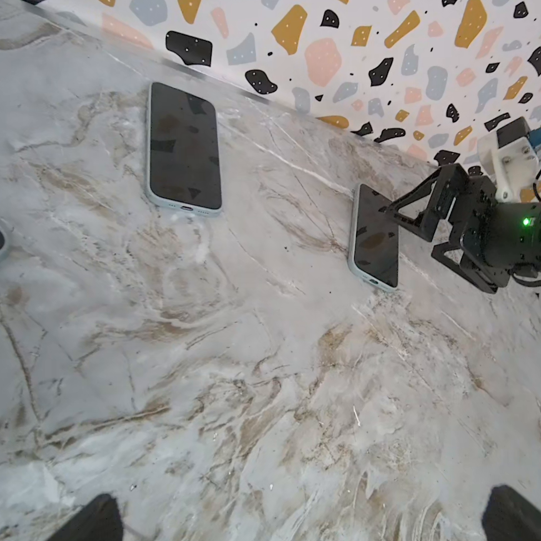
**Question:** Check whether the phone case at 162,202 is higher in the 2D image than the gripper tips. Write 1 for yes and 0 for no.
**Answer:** 1.

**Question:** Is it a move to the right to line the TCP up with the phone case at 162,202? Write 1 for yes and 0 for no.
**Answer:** 0

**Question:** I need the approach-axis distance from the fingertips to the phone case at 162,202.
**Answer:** 29.3 cm or so.

